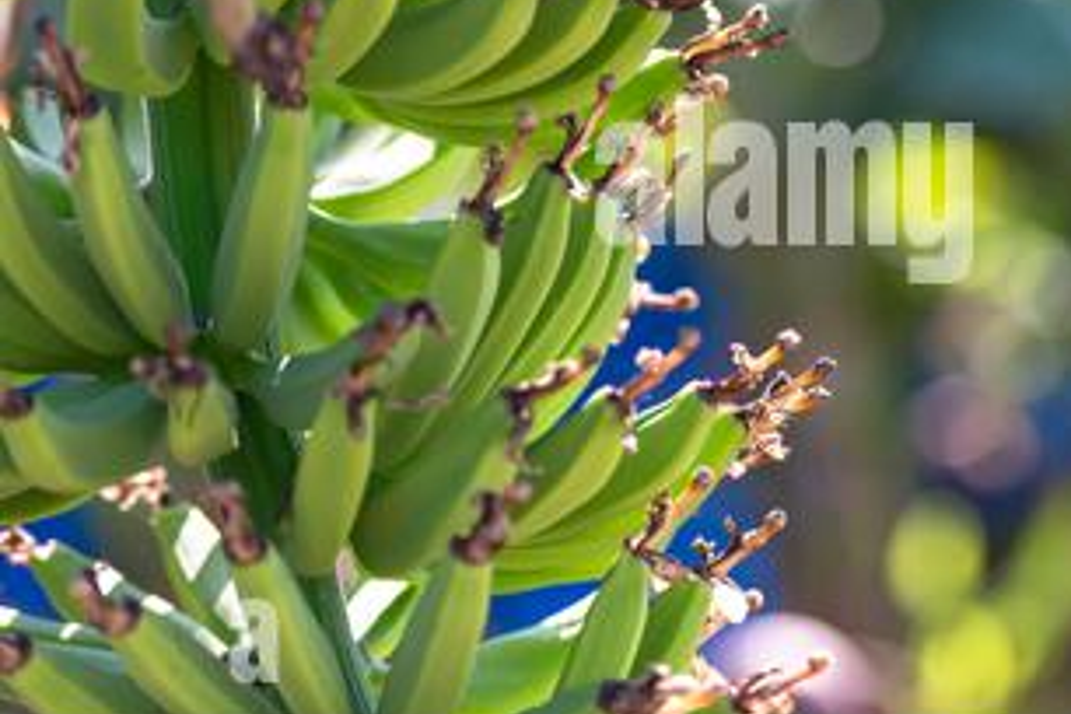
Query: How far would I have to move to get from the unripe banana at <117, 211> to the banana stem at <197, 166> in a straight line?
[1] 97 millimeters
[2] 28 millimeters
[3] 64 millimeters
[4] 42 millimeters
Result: 1
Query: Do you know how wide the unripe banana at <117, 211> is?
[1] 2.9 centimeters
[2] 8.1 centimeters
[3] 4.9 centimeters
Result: 1
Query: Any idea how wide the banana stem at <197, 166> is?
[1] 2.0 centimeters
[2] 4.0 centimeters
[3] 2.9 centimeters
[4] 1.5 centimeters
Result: 2
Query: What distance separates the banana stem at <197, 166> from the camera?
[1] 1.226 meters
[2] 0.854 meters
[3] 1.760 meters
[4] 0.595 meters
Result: 3
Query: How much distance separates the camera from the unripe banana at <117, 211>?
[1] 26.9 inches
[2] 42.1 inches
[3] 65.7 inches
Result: 3
